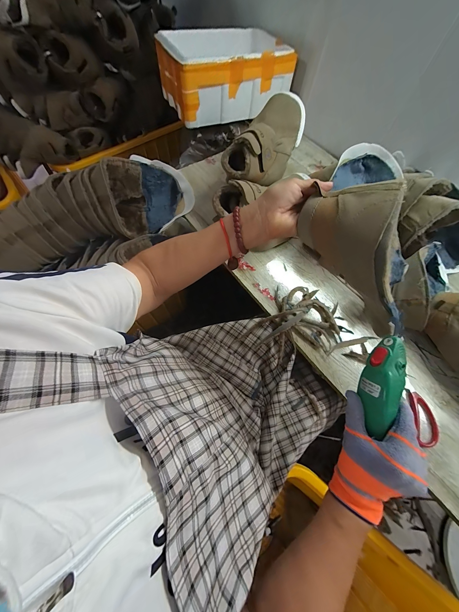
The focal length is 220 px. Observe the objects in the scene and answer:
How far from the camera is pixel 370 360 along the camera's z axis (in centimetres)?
27.4

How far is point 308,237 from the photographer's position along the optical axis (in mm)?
304

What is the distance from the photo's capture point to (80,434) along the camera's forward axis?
0.16m

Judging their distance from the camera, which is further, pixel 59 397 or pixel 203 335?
pixel 203 335

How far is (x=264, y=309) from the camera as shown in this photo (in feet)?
1.75

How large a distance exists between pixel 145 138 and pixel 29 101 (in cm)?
43.8

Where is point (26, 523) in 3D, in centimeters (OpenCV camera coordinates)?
(-9.9, 10.6, 10.7)

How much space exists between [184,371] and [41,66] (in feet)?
3.90

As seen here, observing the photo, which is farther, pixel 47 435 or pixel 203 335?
pixel 203 335

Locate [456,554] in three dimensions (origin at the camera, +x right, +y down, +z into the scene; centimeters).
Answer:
(85.2, 93.1, 82.3)

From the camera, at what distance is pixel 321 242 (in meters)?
0.29

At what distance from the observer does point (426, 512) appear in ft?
2.65

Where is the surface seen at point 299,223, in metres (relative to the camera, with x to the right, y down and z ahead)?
(0.096, -0.112, 0.300)

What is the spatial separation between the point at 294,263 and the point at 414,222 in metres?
0.28

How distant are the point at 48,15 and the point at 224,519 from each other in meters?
1.31

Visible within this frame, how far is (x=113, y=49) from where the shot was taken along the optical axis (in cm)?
81.3

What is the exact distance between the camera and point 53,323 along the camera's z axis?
17.9 centimetres

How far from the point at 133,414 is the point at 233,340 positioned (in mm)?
333

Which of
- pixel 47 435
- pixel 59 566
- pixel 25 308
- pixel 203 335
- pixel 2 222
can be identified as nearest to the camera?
pixel 59 566

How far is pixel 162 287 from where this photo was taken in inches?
13.74

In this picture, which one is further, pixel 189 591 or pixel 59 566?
pixel 189 591

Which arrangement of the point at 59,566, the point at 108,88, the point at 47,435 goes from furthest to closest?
1. the point at 108,88
2. the point at 47,435
3. the point at 59,566

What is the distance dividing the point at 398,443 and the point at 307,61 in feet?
3.63
